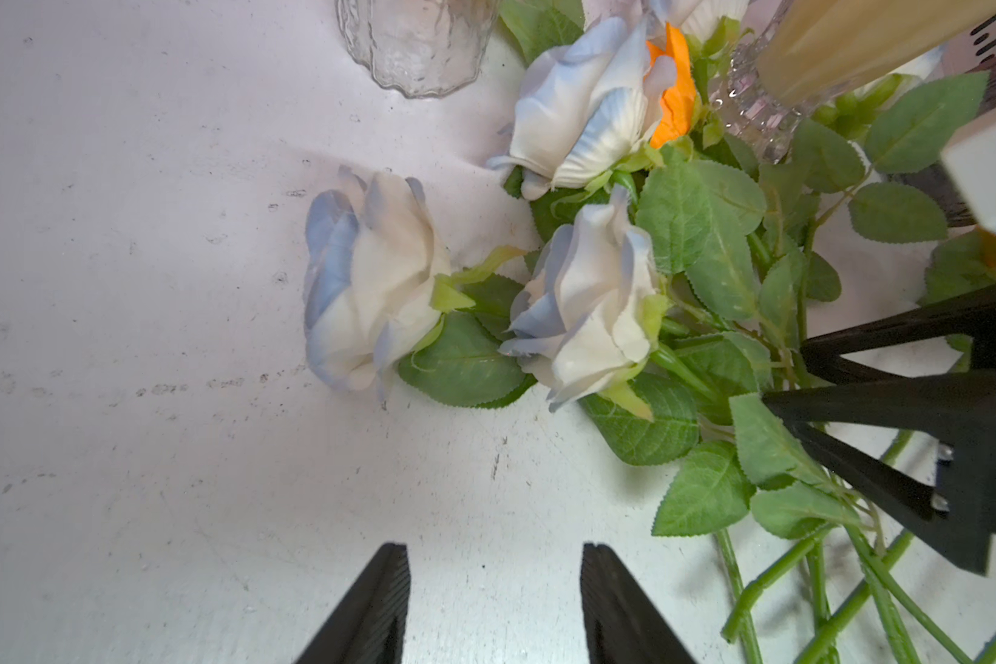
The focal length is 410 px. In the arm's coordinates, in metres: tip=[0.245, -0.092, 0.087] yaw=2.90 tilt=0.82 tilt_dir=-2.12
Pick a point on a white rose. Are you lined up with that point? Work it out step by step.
White rose: at (378, 256)
Spot straight below the gripper: (433, 527)
Gap right in the picture ~ -0.030 m
Gap up in the picture ~ 0.079 m
Picture right, in the arm's axes = (cos(yaw), sin(yaw)) = (cos(2.90), sin(2.90)) = (-0.971, 0.239)
Picture up, in the arm's axes = (-sin(yaw), cos(yaw)) = (-0.239, -0.971)
Move = gap right * picture right + gap up * picture up = -0.030 * (-0.971, 0.239) + 0.079 * (-0.239, -0.971) = (0.010, -0.084) m
New position = tip + move = (0.245, -0.092) + (0.010, -0.084) = (0.255, -0.176) m
Distance to move = sqrt(0.010**2 + (-0.084)**2) = 0.085 m
Lined up (within 0.02 m)? 0.085 >= 0.02, so no
